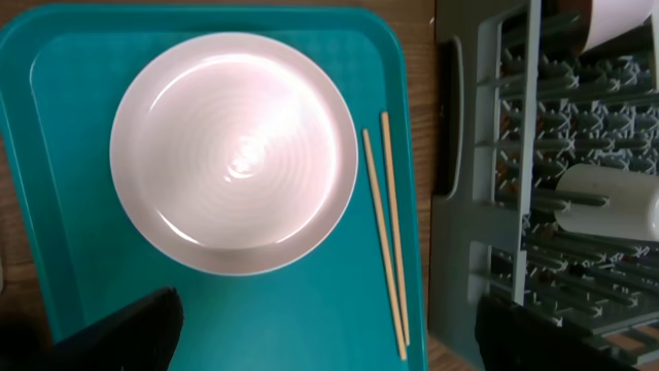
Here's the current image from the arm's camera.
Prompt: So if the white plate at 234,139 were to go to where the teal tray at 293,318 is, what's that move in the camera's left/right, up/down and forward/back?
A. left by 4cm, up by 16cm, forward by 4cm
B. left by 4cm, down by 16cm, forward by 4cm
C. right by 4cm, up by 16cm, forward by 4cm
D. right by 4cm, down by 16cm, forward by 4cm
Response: D. right by 4cm, down by 16cm, forward by 4cm

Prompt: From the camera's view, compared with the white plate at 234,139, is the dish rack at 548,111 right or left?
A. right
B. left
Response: A. right

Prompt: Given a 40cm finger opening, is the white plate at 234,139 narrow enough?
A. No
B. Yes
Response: B. Yes

